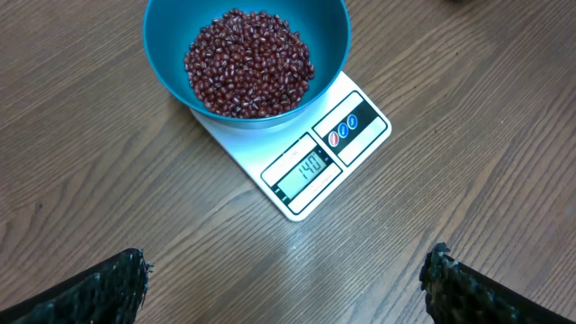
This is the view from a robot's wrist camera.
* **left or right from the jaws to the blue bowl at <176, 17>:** left
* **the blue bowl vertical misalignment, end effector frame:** 7.5 cm up
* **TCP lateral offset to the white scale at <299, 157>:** 1.0 cm right
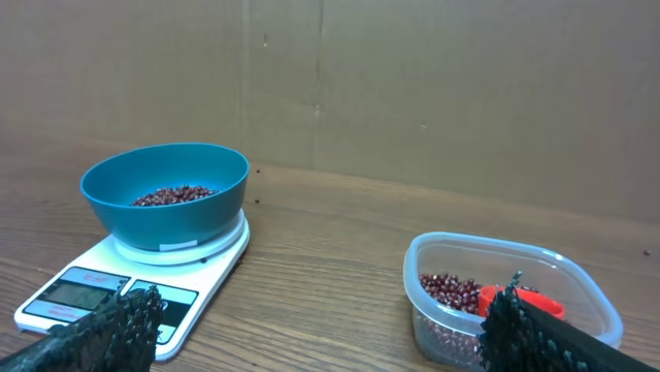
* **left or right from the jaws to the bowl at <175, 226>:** left
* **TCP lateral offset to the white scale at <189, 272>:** 14.0 cm left
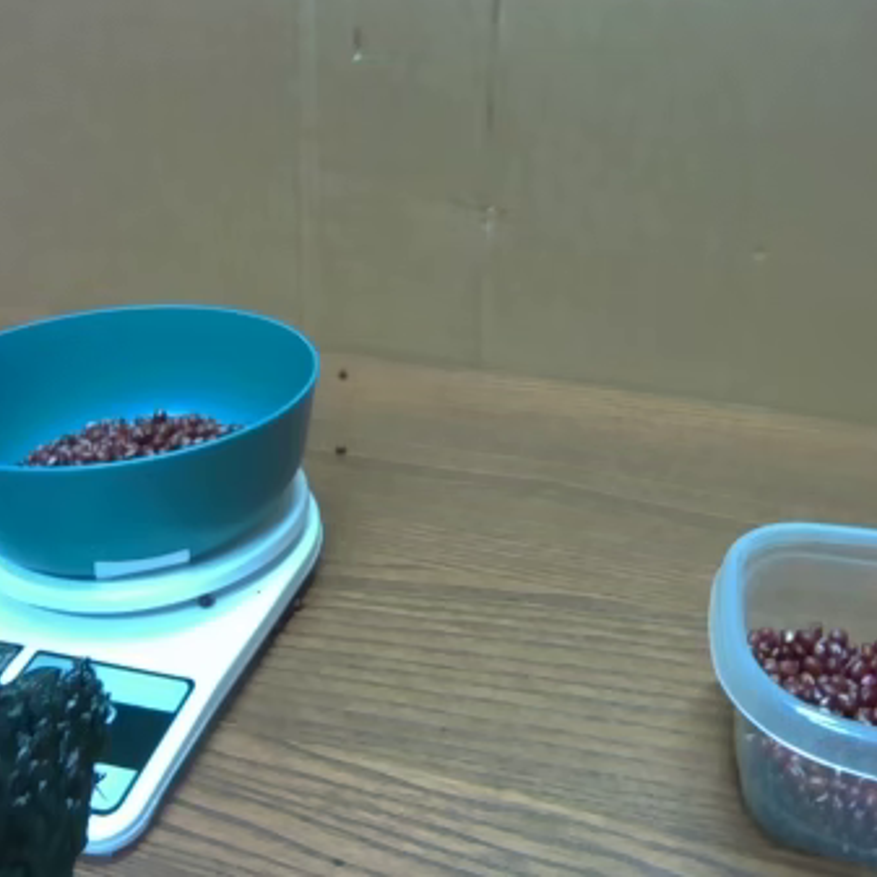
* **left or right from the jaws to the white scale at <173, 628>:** left
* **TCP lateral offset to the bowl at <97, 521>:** 15.6 cm left
